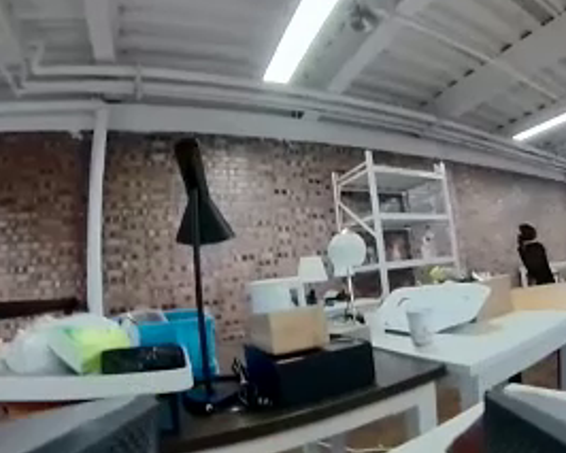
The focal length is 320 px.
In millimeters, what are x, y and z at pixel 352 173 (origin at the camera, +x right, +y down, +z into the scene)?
(613, -483, 2831)

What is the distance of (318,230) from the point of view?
2.96 meters

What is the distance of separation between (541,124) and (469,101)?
1070 mm

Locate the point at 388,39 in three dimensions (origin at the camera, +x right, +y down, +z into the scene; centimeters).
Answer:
(72.2, -135.8, 206.9)

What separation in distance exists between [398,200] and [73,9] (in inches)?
131.89

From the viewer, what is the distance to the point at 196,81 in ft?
8.13

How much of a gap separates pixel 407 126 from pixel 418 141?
0.41 metres

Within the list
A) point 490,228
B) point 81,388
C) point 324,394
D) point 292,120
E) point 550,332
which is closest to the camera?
point 81,388

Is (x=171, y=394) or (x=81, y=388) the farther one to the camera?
(x=171, y=394)

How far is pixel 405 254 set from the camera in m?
3.17

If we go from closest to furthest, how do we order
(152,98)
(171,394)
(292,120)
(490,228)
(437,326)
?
(171,394), (437,326), (152,98), (292,120), (490,228)

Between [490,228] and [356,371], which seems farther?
[490,228]

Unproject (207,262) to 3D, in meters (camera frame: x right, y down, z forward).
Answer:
(-0.610, 0.287, 2.584)

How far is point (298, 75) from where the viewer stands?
2894 millimetres

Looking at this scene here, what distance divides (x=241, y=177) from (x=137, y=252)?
41.87 inches

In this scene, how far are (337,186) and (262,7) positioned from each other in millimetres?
1621

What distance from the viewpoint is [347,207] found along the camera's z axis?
309.0cm

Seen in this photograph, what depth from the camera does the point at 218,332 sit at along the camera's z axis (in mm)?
2496

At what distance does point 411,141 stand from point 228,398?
3.73 m

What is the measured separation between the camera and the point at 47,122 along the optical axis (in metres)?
2.34

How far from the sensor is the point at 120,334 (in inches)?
21.78

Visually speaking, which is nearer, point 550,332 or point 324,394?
point 324,394

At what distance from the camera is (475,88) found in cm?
292.2
